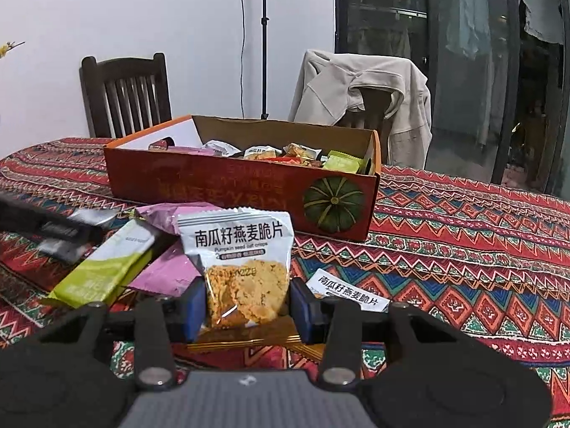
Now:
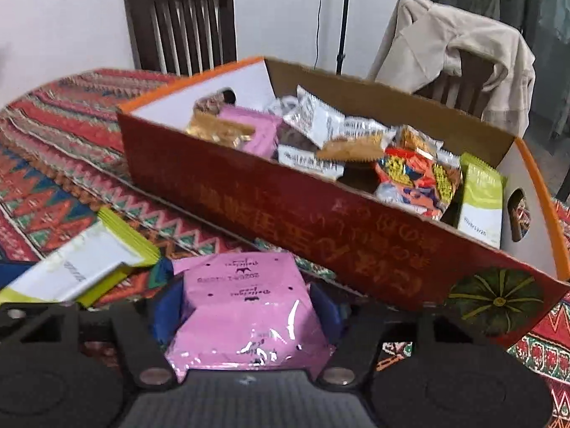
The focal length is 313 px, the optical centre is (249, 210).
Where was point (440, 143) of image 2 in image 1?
[318, 151]
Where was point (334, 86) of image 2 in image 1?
[241, 128]
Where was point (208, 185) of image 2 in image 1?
[163, 180]
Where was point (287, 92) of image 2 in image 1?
[210, 137]
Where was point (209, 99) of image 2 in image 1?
[157, 144]
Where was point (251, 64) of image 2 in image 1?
[183, 120]
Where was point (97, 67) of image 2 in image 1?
[62, 138]
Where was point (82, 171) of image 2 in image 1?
[75, 195]
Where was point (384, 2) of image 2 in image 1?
[298, 60]
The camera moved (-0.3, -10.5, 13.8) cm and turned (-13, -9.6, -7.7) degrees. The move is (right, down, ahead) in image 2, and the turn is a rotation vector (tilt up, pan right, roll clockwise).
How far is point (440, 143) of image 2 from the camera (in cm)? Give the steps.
Match in image 1: (318, 151)
Lens distortion: too large to triangulate
Estimated depth ≈ 28.8 cm
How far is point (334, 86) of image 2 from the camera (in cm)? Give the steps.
Match in image 1: (241, 128)
Lens distortion: too large to triangulate
Estimated depth ≈ 33.6 cm
